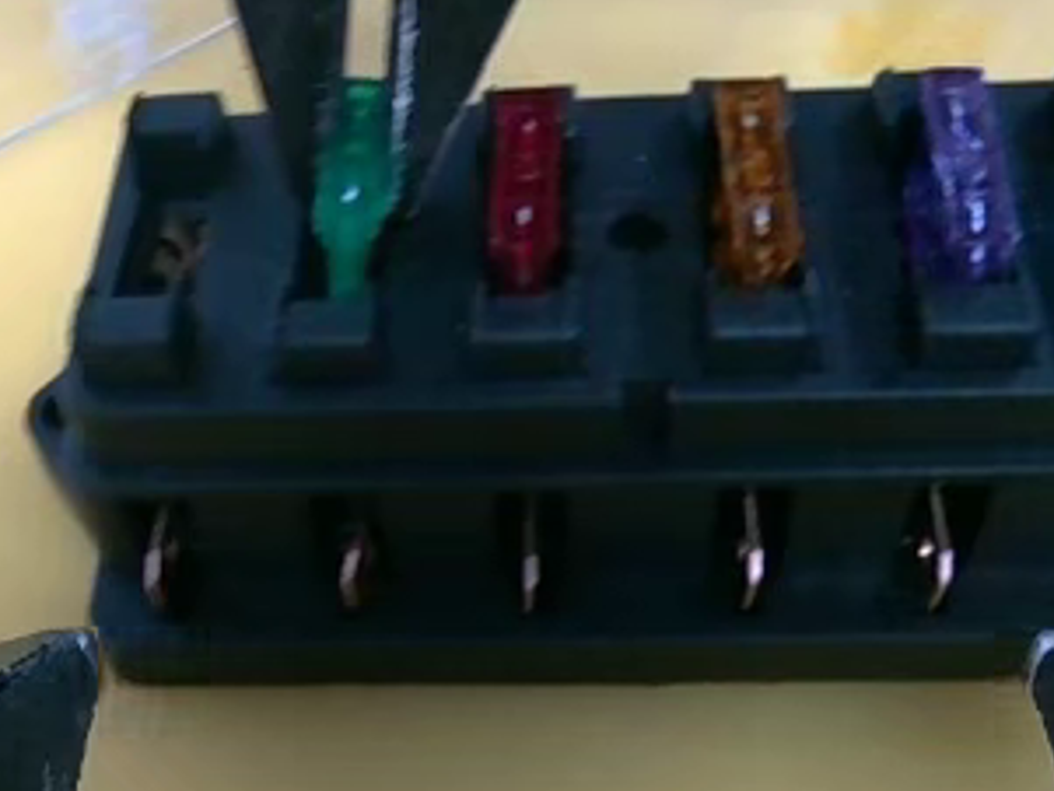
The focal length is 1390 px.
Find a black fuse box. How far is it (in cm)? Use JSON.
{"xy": [649, 467], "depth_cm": 11.2}
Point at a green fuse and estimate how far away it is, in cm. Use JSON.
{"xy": [351, 204], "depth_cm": 11.1}
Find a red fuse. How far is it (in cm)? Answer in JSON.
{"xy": [523, 117], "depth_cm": 11.7}
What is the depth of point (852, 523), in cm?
11.6
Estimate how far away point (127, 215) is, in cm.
11.6
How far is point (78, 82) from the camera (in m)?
0.172
